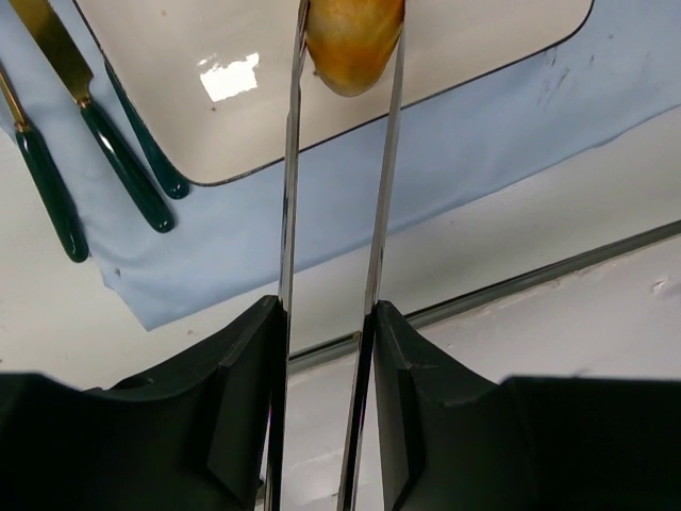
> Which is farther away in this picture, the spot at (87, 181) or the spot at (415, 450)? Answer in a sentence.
The spot at (87, 181), it's more distant.
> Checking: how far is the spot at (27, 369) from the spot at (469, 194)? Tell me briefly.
Around 33.5 cm.
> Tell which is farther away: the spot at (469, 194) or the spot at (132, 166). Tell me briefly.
the spot at (469, 194)
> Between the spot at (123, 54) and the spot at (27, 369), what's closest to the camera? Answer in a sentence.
The spot at (123, 54) is the nearer one.
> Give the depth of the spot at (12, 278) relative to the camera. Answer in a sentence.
It's roughly 26.8 cm from the lens.
